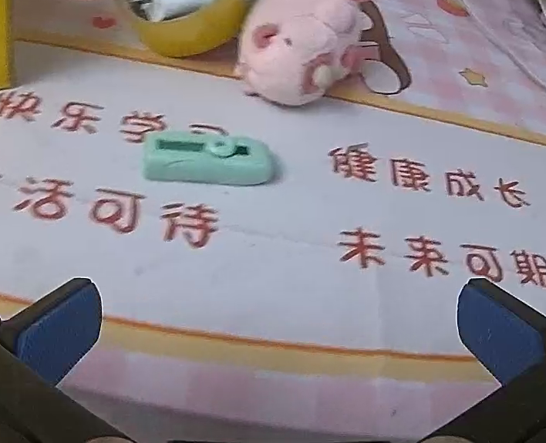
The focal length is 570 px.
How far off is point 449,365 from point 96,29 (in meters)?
0.303

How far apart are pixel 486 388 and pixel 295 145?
0.172 metres

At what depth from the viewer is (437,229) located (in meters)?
0.314

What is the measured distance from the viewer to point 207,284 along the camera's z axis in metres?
0.255

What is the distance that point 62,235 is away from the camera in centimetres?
25.2

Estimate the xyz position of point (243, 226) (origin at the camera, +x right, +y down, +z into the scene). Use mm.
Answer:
(-15, 2, 282)

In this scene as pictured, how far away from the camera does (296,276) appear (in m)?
0.270

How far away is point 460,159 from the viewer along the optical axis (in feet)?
1.188

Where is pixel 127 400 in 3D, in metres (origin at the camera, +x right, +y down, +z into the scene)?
(-0.055, 0.070, 0.211)

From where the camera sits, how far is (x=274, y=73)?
0.324 meters

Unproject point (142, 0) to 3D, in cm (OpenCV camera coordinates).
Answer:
(-7.8, -13.0, 31.8)

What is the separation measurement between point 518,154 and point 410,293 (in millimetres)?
170

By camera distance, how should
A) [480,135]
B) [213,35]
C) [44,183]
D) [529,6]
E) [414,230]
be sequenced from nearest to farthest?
[44,183]
[414,230]
[213,35]
[480,135]
[529,6]

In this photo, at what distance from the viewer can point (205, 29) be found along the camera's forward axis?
331 mm

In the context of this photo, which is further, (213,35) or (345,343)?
(213,35)

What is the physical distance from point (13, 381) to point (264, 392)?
0.165m

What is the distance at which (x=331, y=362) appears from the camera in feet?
0.799

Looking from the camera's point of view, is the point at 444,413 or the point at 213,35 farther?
the point at 213,35

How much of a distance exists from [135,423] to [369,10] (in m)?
0.404

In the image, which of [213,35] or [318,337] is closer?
[318,337]

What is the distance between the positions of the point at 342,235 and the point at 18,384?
23.4 cm

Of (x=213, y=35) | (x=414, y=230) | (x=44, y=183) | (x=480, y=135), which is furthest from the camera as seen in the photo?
(x=480, y=135)

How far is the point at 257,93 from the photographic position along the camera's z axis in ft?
1.162
